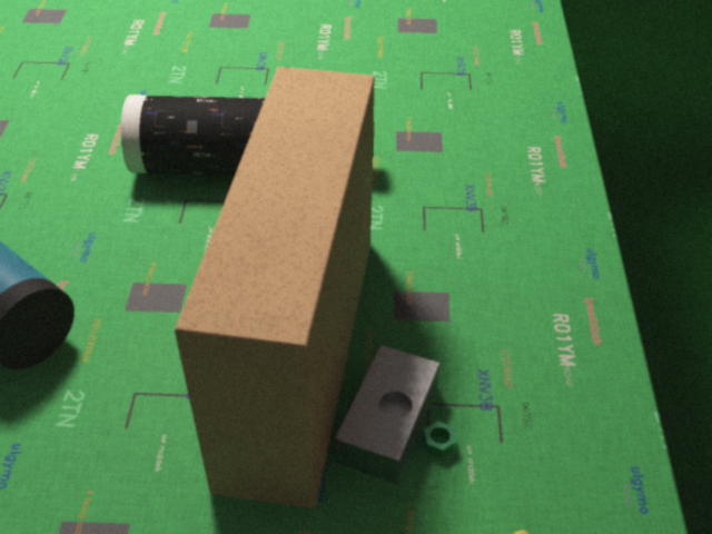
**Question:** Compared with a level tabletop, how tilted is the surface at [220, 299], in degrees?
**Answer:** 0

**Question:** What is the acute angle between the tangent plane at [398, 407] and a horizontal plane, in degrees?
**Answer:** 0

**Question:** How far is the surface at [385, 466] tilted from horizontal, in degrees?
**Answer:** 90

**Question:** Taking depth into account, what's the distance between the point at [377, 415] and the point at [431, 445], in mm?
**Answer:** 40

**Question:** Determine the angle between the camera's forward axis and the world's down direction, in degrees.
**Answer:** 44

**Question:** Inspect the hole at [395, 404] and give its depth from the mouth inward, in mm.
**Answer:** 7

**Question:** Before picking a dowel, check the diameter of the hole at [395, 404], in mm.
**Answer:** 21

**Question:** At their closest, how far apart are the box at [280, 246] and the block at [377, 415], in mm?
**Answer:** 7

